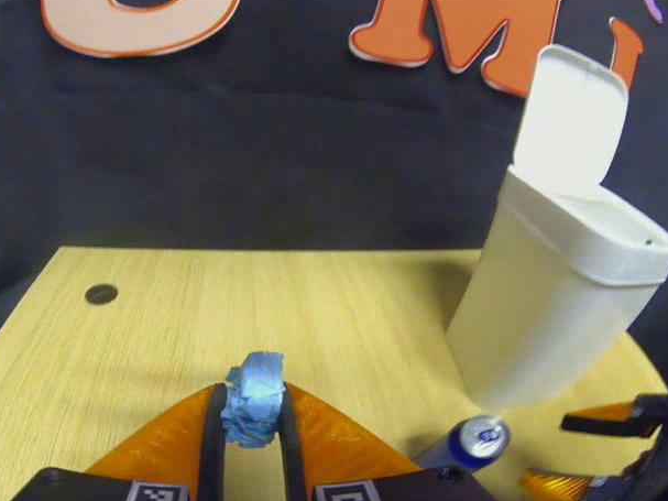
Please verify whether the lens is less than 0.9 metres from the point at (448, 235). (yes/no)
Yes.
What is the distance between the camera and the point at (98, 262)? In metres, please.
About 0.513 metres.
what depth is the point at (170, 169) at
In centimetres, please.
About 46.6 centimetres.
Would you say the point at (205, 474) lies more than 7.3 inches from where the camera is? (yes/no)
No.
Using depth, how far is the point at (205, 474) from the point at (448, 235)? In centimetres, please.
About 66.4 centimetres.
